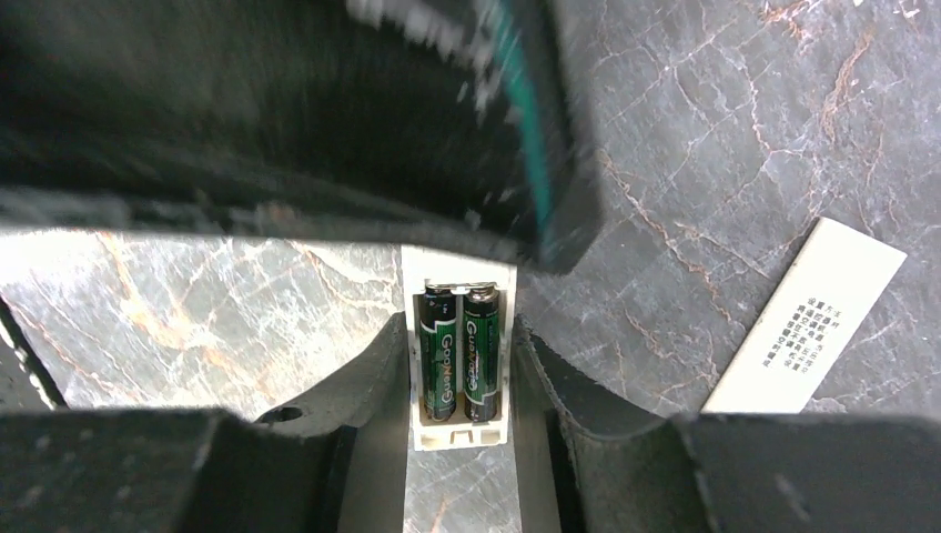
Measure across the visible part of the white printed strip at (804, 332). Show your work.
Actual size ≈ 2.9 cm
Edges: (765, 308), (839, 354)
Size in pixels = √((839 − 765)² + (354 − 308)²) = 87 px
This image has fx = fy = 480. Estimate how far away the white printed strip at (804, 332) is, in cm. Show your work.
Depth = focal length × actual size ÷ size in pixels = 480 × 2.9 ÷ 87 = 16.0 cm
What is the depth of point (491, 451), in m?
0.17
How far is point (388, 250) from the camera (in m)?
0.16
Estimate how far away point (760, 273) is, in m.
0.16
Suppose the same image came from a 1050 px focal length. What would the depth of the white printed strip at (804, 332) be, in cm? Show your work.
Depth = focal length × actual size ÷ size in pixels = 1050 × 2.9 ÷ 87 = 35.0 cm
